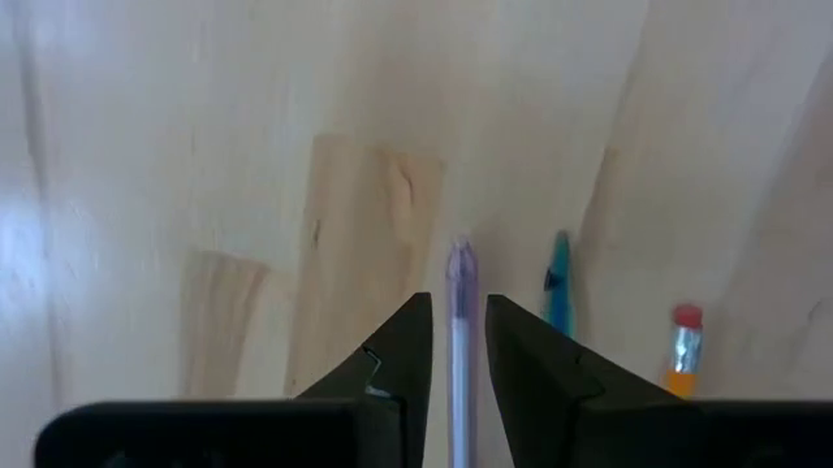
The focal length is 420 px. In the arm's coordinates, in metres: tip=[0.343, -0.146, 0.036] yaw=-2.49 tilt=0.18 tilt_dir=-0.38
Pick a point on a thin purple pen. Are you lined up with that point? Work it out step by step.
Thin purple pen: pixel (461, 293)
Going straight down, the gripper lands at: (459, 275)
Gap right in the picture ~ 0.001 m
Gap up in the picture ~ -0.006 m
Picture right, in the arm's axes = (cos(yaw), sin(yaw)) = (cos(-2.49), sin(-2.49)) = (-0.795, -0.606)
Picture up, in the arm's axes = (-sin(yaw), cos(yaw)) = (0.606, -0.795)
Move = gap right * picture right + gap up * picture up = 0.001 * (-0.795, -0.606) + (-0.006) * (0.606, -0.795) = (-0.004, 0.004) m
Target = tip + move = (0.343, -0.146) + (-0.004, 0.004) = (0.339, -0.142) m
Distance to move = sqrt((-0.004)**2 + 0.004**2) = 0.006 m
Lined up (within 0.02 m)? 0.006 < 0.02, so yes
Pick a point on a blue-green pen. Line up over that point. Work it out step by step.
Blue-green pen: pixel (560, 281)
Going straight down, the gripper lands at: (459, 275)
Gap right in the picture ~ 0.033 m
Gap up in the picture ~ -0.001 m
Picture right, in the arm's axes = (cos(yaw), sin(yaw)) = (cos(-2.49), sin(-2.49)) = (-0.795, -0.606)
Picture up, in the arm's axes = (-sin(yaw), cos(yaw)) = (0.606, -0.795)
Move = gap right * picture right + gap up * picture up = 0.033 * (-0.795, -0.606) + (-0.001) * (0.606, -0.795) = (-0.027, -0.019) m
Target = tip + move = (0.343, -0.146) + (-0.027, -0.019) = (0.316, -0.165) m
Distance to move = sqrt((-0.027)**2 + (-0.019)**2) = 0.033 m
Lined up before moving (within 0.02 m)? 0.033 >= 0.02, so no
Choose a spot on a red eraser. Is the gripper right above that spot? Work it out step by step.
Red eraser: pixel (687, 316)
Going straight down, the gripper lands at: (459, 275)
Gap right in the picture ~ 0.074 m
Gap up in the picture ~ -0.011 m
Picture right, in the arm's axes = (cos(yaw), sin(yaw)) = (cos(-2.49), sin(-2.49)) = (-0.795, -0.606)
Picture up, in the arm's axes = (-sin(yaw), cos(yaw)) = (0.606, -0.795)
Move = gap right * picture right + gap up * picture up = 0.074 * (-0.795, -0.606) + (-0.011) * (0.606, -0.795) = (-0.065, -0.036) m
Target = tip + move = (0.343, -0.146) + (-0.065, -0.036) = (0.278, -0.182) m
Distance to move = sqrt((-0.065)**2 + (-0.036)**2) = 0.074 m
Lined up (within 0.02 m)? 0.074 >= 0.02, so no
